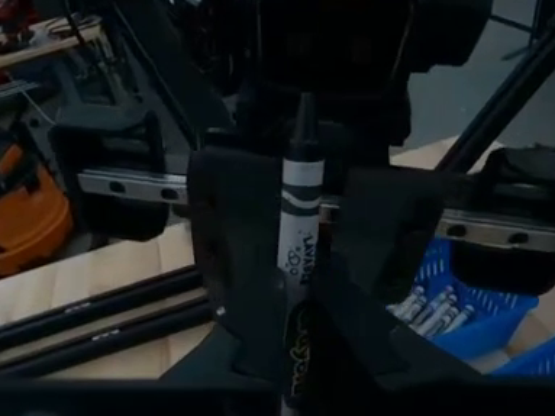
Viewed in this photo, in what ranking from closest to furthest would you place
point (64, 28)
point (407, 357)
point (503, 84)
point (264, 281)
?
point (407, 357), point (264, 281), point (503, 84), point (64, 28)

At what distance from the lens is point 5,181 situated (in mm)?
1717

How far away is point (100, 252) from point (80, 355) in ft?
0.548

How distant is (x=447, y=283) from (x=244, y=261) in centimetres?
35.6

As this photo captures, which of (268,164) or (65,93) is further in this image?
(65,93)

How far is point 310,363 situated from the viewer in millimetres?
91

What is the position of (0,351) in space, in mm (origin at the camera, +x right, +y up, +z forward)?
(-292, -152, 477)

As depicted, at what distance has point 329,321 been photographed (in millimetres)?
79

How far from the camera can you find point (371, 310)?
0.081 m

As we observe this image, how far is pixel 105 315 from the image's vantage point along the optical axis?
19.47 inches

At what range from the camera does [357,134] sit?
16.4 cm

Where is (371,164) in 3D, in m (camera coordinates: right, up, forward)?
(0.032, 0.015, 0.165)

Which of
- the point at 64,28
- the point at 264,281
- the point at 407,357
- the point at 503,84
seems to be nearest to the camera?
the point at 407,357

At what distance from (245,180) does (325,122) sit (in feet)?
0.127

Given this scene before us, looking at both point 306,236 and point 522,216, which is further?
point 522,216

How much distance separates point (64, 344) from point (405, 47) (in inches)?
17.82

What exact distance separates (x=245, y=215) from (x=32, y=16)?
2.912 metres

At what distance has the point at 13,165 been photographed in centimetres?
177.3

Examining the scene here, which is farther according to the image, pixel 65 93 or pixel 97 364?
pixel 65 93

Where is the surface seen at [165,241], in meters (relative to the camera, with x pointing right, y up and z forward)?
(-0.142, -0.042, 0.587)

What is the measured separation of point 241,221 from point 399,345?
83 millimetres

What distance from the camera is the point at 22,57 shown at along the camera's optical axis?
6.825 ft

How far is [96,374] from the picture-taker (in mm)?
448
